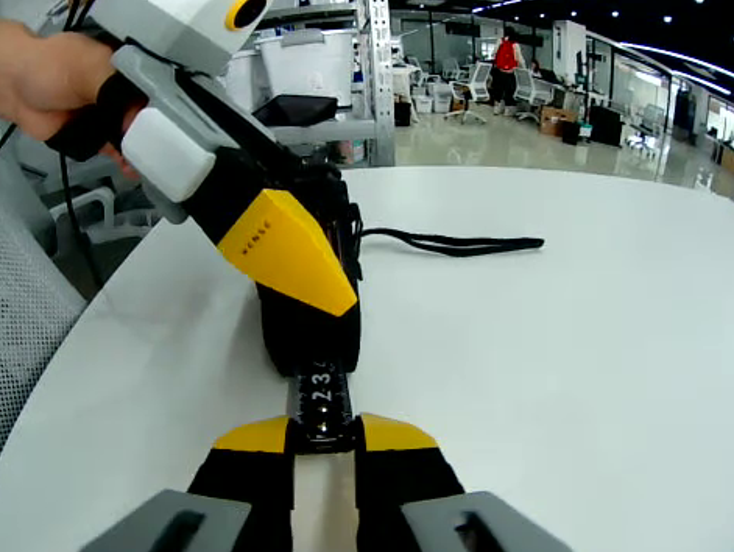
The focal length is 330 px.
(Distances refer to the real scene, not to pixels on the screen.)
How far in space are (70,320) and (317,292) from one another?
0.23 metres

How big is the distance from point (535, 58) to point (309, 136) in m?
6.05

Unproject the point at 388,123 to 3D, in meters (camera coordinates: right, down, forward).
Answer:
(0.064, -0.392, 0.790)

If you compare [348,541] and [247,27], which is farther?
[247,27]

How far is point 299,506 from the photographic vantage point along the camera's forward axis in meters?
0.11

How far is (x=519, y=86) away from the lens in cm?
417.7

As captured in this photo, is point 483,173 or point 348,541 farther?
point 483,173

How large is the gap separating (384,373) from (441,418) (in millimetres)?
38

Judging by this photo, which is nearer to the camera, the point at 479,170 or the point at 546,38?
the point at 479,170

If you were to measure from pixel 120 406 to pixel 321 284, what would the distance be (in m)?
0.14

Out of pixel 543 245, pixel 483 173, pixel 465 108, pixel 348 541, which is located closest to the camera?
pixel 348 541

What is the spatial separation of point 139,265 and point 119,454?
0.598ft

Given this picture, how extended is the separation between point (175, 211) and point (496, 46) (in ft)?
21.08

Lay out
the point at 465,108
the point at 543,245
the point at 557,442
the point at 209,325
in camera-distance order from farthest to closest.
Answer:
the point at 465,108
the point at 543,245
the point at 209,325
the point at 557,442

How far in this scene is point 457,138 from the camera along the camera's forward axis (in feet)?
11.27

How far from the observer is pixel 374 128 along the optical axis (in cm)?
79.4

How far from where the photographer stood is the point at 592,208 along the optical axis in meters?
0.31

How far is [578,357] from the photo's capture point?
16.1 centimetres

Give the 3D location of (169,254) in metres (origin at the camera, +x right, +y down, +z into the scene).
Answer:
(-0.173, -0.017, 0.252)

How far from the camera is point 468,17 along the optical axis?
4378mm

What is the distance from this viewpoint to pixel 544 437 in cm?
12.6

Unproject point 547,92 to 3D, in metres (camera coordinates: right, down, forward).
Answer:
(2.832, -2.680, 3.877)

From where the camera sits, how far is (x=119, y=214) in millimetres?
958
